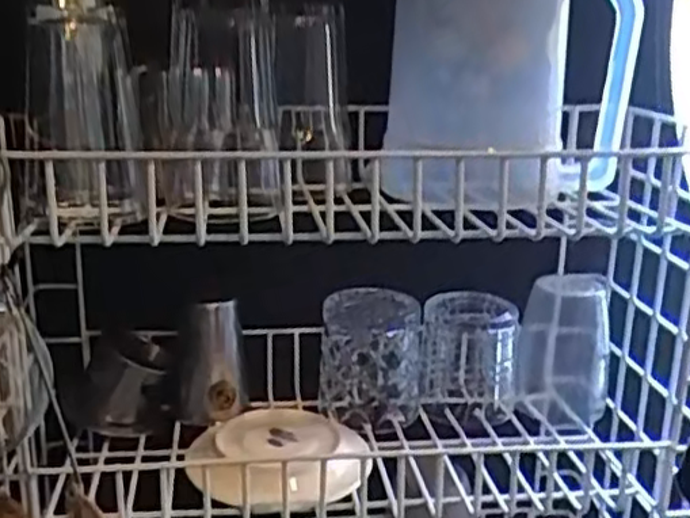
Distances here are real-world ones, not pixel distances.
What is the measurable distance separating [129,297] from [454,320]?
271mm

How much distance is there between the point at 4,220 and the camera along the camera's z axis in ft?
1.53

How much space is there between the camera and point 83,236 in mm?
496

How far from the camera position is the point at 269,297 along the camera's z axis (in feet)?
2.35

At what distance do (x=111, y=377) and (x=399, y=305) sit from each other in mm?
247

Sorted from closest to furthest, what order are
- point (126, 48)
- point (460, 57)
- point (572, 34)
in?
point (126, 48), point (572, 34), point (460, 57)

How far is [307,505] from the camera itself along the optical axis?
57.3 centimetres

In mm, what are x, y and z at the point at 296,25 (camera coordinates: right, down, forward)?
(-34, -163, 588)

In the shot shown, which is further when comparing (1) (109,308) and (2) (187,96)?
(1) (109,308)

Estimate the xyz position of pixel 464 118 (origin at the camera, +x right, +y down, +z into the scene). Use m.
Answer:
(0.094, -0.111, 0.672)

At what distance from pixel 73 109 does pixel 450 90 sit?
28.0cm

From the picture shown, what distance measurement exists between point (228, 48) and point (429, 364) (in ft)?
0.98

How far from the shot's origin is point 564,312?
0.76m

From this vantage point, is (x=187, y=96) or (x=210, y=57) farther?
(x=210, y=57)

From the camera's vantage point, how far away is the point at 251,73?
0.60 metres

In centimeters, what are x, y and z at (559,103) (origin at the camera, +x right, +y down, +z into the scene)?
(15.2, -11.1, 60.9)

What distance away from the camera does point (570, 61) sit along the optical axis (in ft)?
1.95

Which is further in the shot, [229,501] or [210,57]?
[210,57]

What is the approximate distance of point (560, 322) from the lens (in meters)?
0.76

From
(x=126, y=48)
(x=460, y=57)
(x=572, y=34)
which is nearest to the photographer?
(x=126, y=48)

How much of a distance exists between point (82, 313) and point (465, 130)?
1.138 ft

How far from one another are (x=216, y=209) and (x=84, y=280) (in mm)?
161

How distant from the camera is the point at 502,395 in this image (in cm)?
71.2
